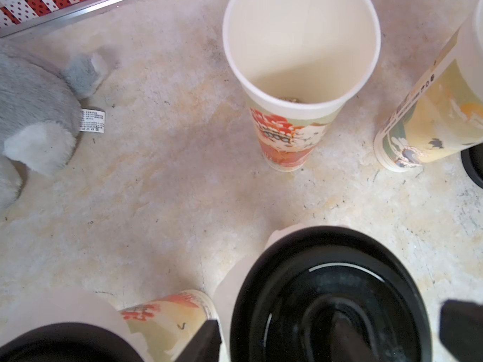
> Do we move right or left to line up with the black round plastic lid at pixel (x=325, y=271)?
Pretty sure it's right.
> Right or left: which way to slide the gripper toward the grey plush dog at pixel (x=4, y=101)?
That's left.
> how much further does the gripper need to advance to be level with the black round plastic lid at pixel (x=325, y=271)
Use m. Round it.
Roughly 0.01 m.
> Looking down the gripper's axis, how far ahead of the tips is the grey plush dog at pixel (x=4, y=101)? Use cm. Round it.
Approx. 17 cm.
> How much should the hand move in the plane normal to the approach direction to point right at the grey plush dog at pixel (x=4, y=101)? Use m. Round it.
Go 0.25 m left and 0.06 m up.
